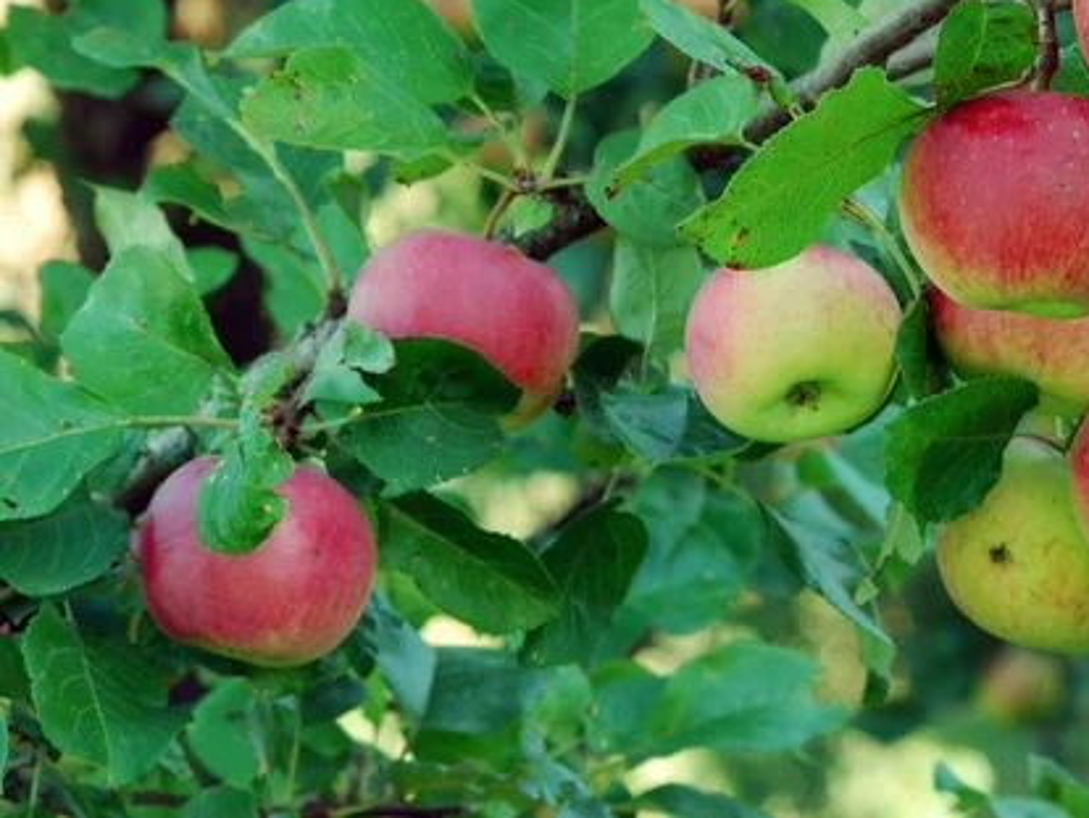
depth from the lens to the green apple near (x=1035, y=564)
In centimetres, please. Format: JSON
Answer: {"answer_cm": 92.2}
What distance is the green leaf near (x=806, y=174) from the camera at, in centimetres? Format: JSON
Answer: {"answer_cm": 79.1}
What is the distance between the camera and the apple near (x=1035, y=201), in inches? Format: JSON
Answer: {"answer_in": 31.7}
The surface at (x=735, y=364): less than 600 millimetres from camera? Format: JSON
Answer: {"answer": false}
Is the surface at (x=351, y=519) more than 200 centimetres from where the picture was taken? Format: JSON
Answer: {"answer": false}
